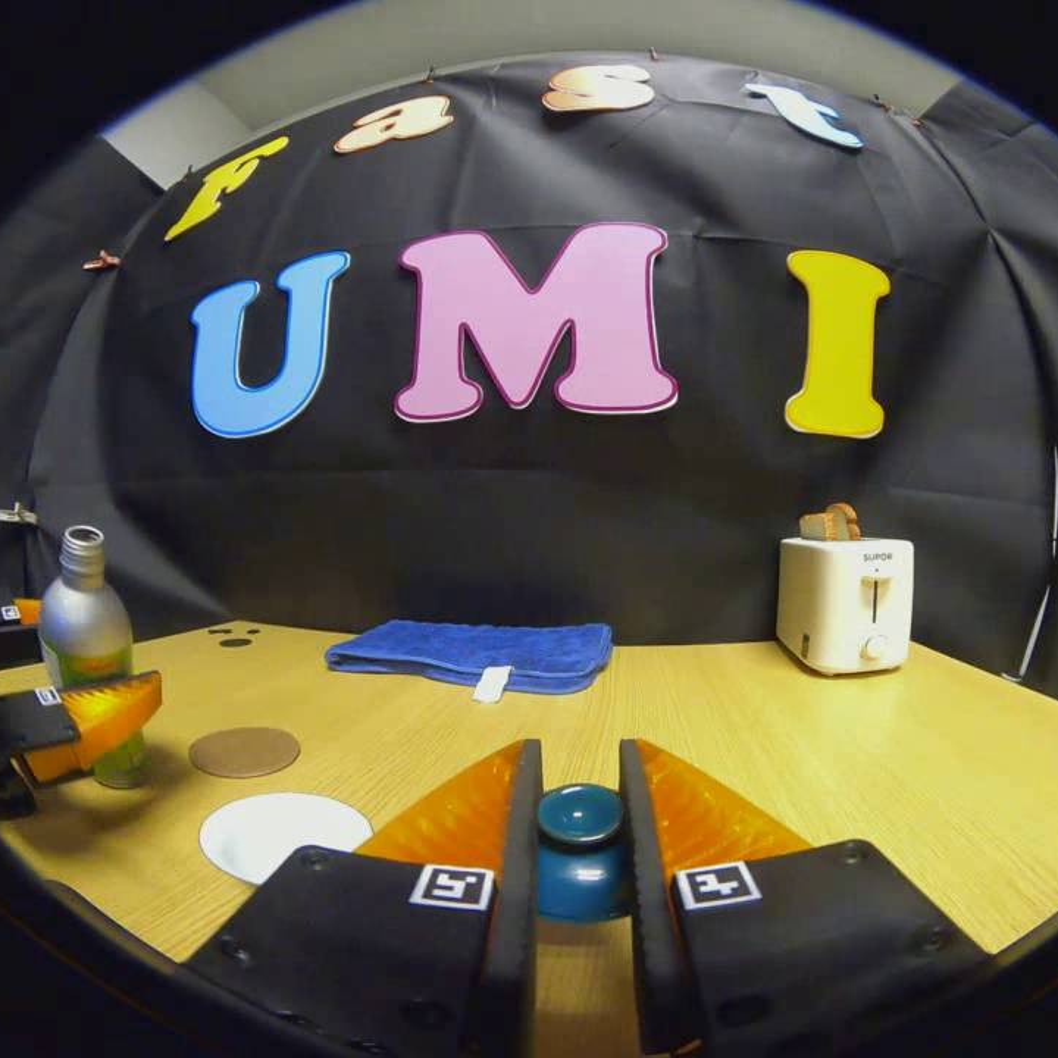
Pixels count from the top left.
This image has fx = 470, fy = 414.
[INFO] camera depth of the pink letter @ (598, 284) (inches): 20.8
